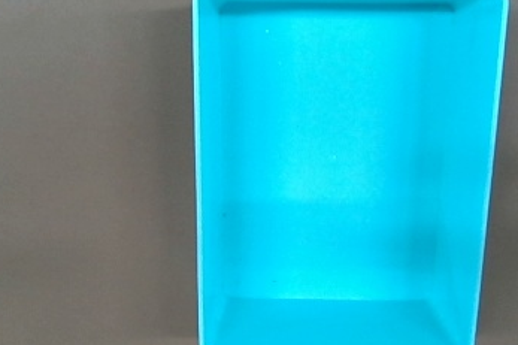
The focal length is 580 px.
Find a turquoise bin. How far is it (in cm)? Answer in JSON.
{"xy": [347, 94], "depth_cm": 53.3}
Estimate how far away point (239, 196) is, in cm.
55.6
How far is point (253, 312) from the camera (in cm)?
55.3
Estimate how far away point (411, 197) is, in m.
0.553
